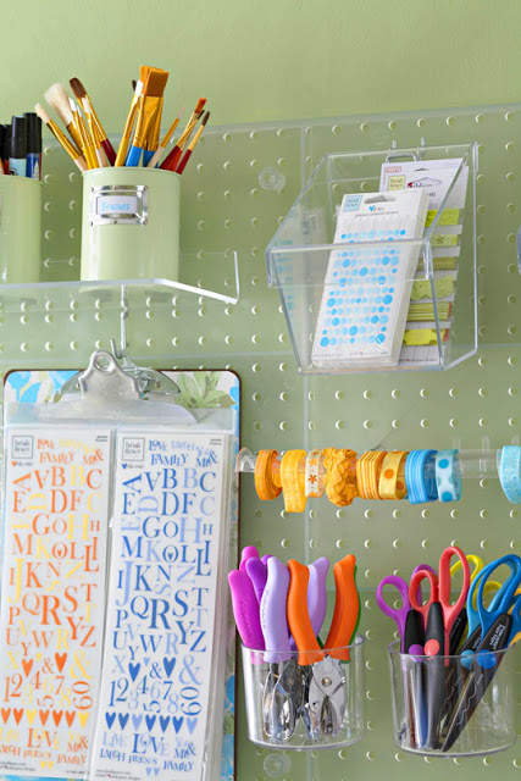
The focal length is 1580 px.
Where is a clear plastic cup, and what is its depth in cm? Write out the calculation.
Position in the image: (304, 701)
Edges: (247, 702), (364, 696)
Apparent size = sqrt((364 - 247)^2 + (702 - 696)^2) = 117 px
Actual size: about 10.4 cm
Depth = focal length * actual size / apparent size = 1580 * 10.4 / 117 = 140.4 cm
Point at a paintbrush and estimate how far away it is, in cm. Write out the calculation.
Position in the image: (148, 115)
Edges: (134, 165), (159, 68)
Apparent size = sqrt((159 - 134)^2 + (165 - 68)^2) = 100 px
Actual size: about 9.2 cm
Depth = focal length * actual size / apparent size = 1580 * 9.2 / 100 = 145.4 cm
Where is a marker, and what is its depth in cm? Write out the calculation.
Position in the image: (33, 145)
Edges: (32, 111), (34, 178)
Apparent size = sqrt((34 - 32)^2 + (178 - 111)^2) = 67 px
Actual size: about 6.5 cm
Depth = focal length * actual size / apparent size = 1580 * 6.5 / 67 = 153.3 cm
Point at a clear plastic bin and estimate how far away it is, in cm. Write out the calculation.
Position in the image: (359, 283)
Edges: (339, 371), (427, 147)
Apparent size = sqrt((427 - 339)^2 + (371 - 147)^2) = 241 px
Actual size: about 21.6 cm
Depth = focal length * actual size / apparent size = 1580 * 21.6 / 241 = 141.6 cm
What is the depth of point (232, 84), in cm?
157.1
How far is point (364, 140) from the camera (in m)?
1.536
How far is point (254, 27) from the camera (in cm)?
157.3
